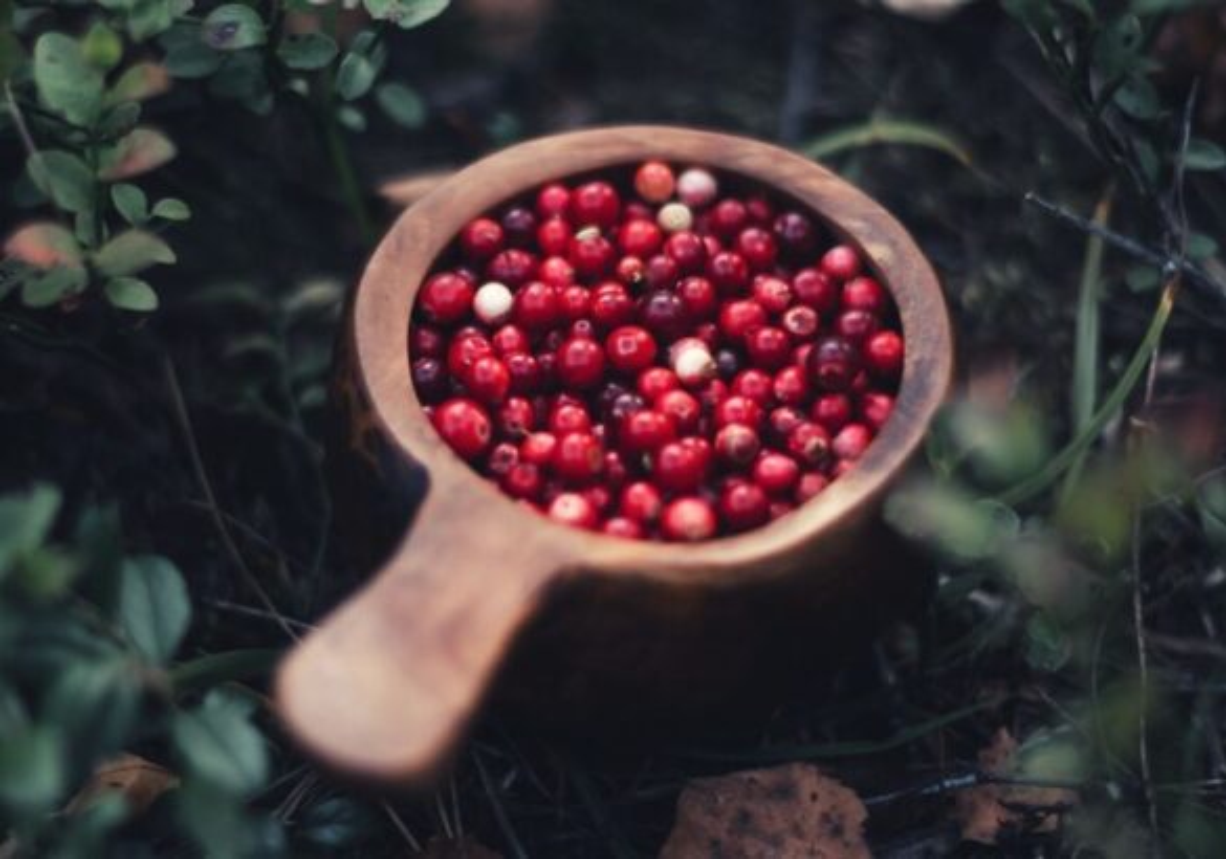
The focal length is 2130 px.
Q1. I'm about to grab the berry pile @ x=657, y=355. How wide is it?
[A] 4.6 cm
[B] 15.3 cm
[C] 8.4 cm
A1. [C]

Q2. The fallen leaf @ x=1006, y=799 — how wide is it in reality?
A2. 2.0 cm

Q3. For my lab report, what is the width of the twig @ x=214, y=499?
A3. 0.2 cm

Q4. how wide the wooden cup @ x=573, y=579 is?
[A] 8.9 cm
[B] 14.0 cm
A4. [A]

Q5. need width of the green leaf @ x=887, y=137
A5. 0.5 cm

